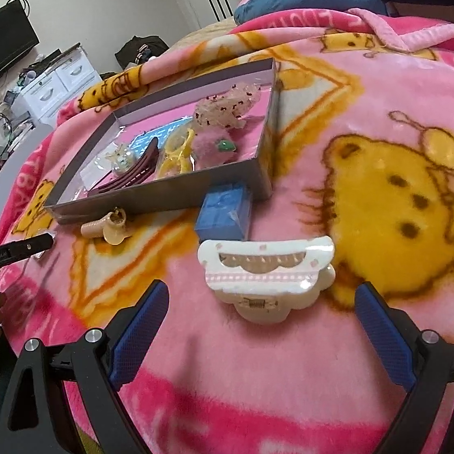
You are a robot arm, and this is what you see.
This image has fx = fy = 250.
### Can you tell how far the pink cartoon-bear blanket located at [442, 181] is from the camera? Reply in plain English.
About 14.3 cm.

### how long the white comb clip located at [289, 275] is? Reply in plain English.
Estimated 6.8 cm.

